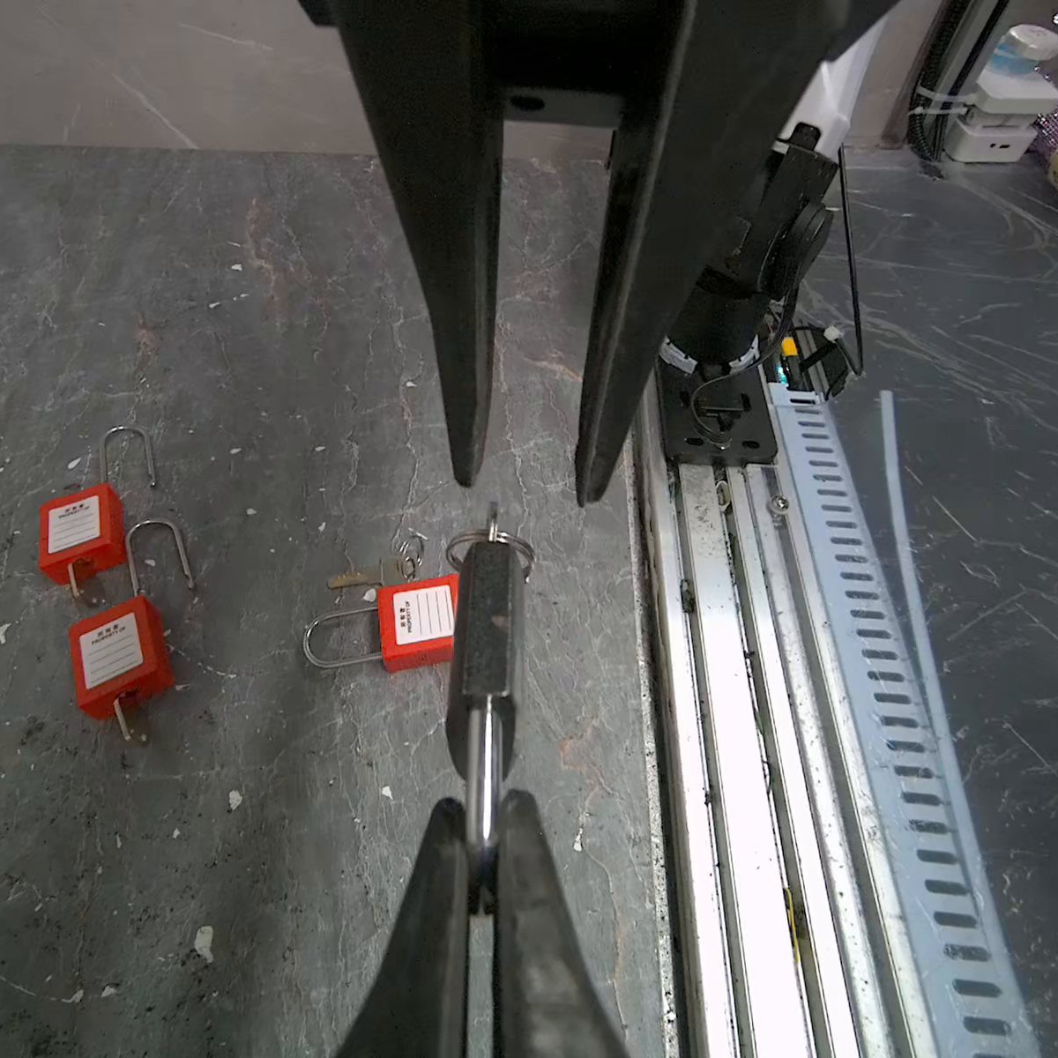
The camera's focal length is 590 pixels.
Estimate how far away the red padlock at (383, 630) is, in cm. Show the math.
Actual size ≈ 3.8 cm
Endpoints: (376, 594), (391, 671)
Size in the image = √((391 − 376)² + (671 − 594)²) = 78 px
Distance from the camera = focal length × actual size / size in the image = 590 × 3.8 / 78 = 28.7 cm
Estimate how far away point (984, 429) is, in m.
0.393
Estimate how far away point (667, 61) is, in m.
0.082
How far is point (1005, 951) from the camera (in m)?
0.243
